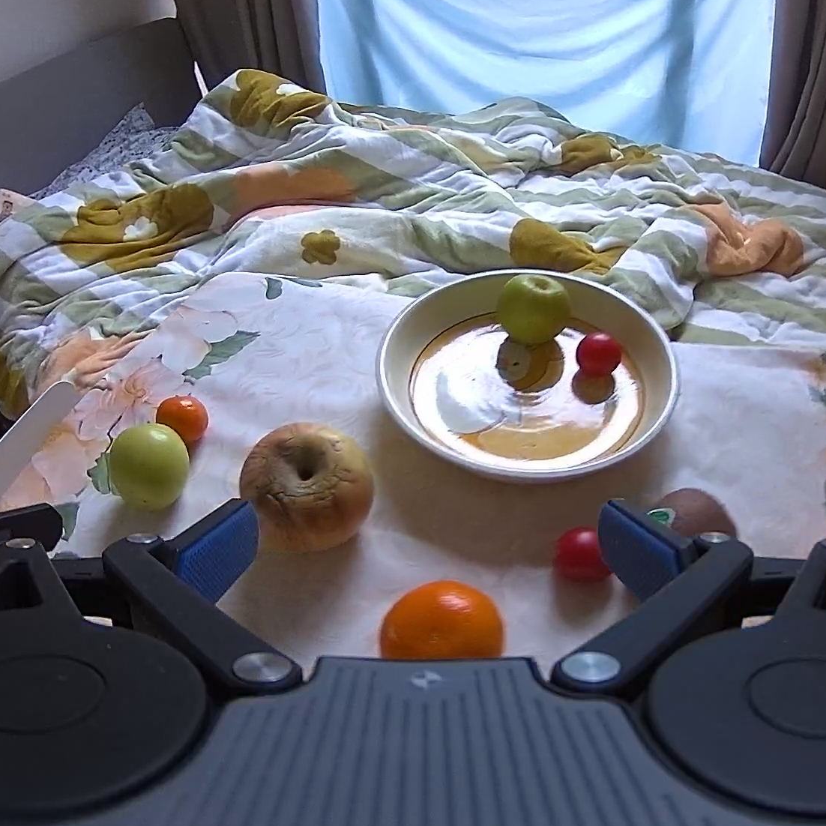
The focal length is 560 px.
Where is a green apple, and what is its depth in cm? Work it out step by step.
Location: (535, 303)
Edge pixels: (498, 297), (568, 320)
Span in pixels = sqrt((568 - 498)**2 + (320 - 297)**2) = 74 px
Physical span ~ 5.1 cm
Depth = focal length * physical span / span in pixels = 560 * 5.1 / 74 = 38.6 cm
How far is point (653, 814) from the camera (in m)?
0.034
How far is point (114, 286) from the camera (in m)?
0.867
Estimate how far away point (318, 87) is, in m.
1.449
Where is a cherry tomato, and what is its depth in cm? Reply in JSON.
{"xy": [597, 354], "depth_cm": 35.9}
